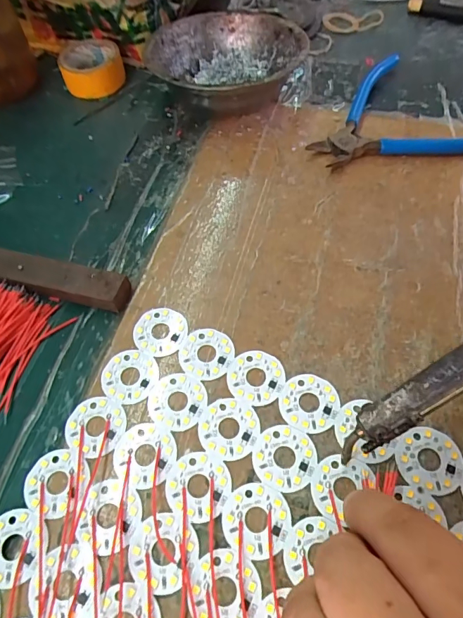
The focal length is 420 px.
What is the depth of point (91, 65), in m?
0.363
